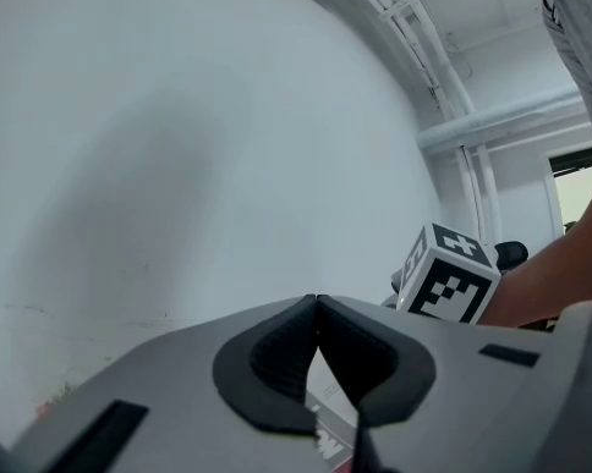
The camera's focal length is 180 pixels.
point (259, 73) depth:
40.7cm
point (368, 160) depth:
67.9cm
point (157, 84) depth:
25.8cm
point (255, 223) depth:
39.7cm
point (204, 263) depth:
33.1cm
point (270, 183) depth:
42.3cm
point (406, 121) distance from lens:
100.3cm
